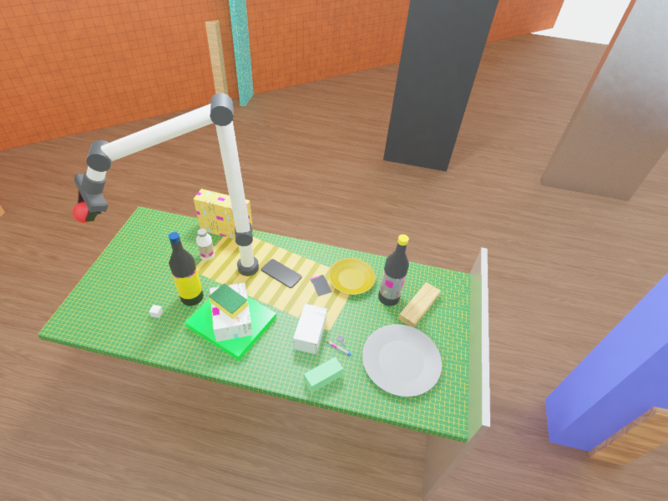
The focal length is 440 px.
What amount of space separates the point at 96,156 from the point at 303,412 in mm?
1304

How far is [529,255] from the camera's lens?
8.594 ft

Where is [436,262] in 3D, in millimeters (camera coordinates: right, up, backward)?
(585, -69, -2537)

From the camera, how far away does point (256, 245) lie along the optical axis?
1688mm

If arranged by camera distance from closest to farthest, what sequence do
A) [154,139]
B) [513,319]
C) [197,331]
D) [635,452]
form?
[154,139]
[197,331]
[635,452]
[513,319]

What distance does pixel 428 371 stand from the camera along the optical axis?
1367 mm

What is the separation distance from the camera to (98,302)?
147.7 centimetres

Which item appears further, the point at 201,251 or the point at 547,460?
the point at 547,460

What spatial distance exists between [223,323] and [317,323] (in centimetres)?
28.8

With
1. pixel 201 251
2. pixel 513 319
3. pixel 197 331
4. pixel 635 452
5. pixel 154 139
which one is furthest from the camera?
pixel 513 319

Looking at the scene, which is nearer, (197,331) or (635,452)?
(197,331)

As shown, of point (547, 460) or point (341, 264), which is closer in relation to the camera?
point (341, 264)

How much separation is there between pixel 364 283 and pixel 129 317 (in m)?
0.797

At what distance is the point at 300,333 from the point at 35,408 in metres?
1.310

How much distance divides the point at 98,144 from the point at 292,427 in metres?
1.315

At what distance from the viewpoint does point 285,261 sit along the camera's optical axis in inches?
64.69

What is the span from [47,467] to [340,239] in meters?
1.715

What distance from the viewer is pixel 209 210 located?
162.4 cm

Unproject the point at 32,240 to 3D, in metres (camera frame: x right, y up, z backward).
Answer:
(-1.680, 0.058, -2.476)

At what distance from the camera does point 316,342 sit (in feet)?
4.420

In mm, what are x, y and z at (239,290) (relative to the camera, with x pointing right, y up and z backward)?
(-304, -130, -1421)

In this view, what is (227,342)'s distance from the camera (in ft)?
4.502

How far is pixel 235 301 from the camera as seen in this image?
1.351 meters
